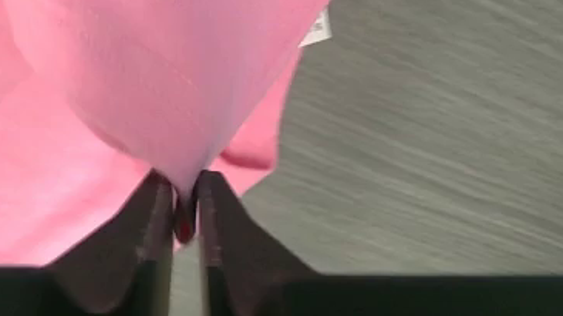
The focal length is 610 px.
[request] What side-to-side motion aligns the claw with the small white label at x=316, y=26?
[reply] 5 cm right
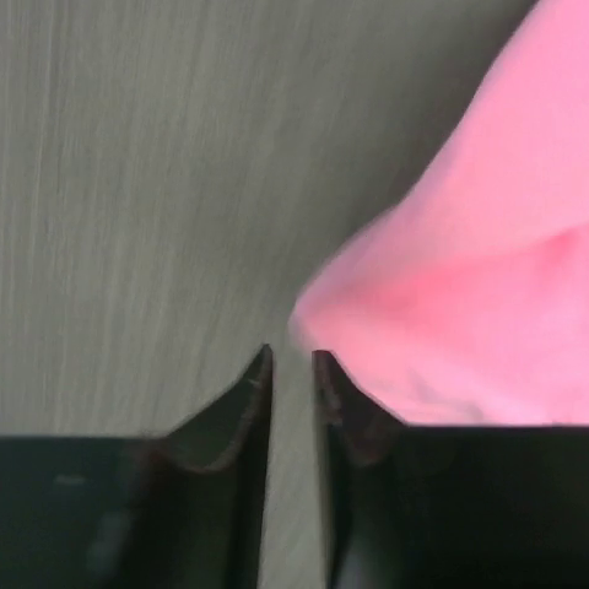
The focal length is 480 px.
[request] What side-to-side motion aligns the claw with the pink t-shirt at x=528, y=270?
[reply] 10 cm right
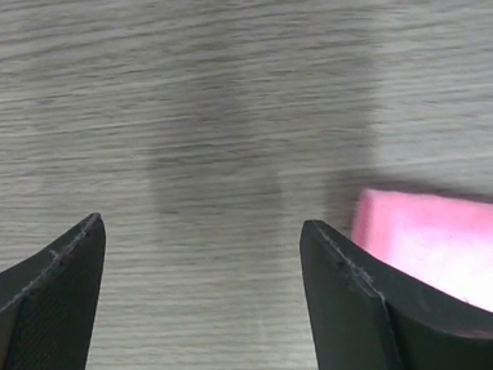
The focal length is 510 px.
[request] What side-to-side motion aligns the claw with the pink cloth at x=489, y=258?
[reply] 9 cm right
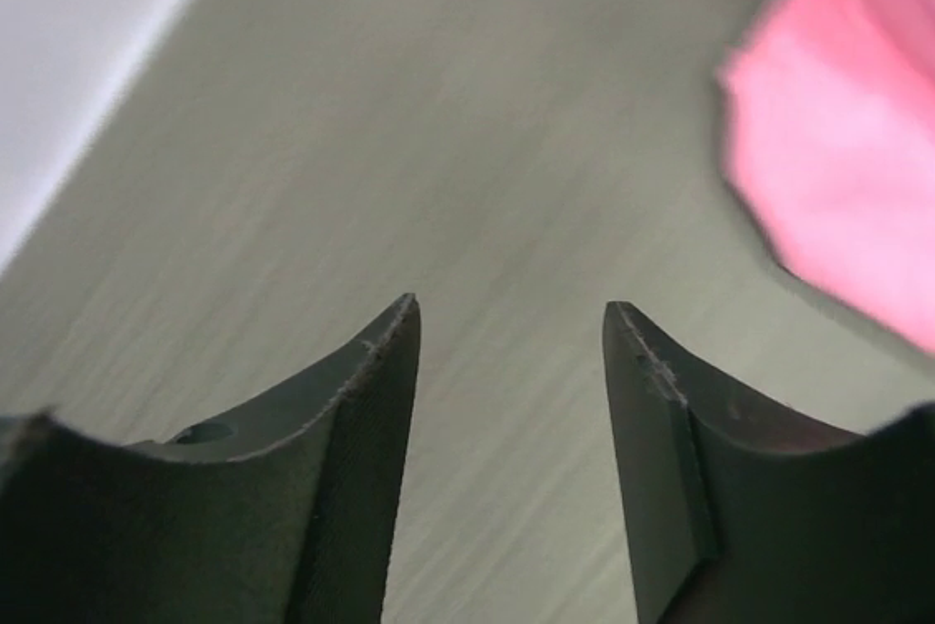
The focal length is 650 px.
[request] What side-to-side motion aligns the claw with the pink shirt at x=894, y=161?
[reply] 21 cm right
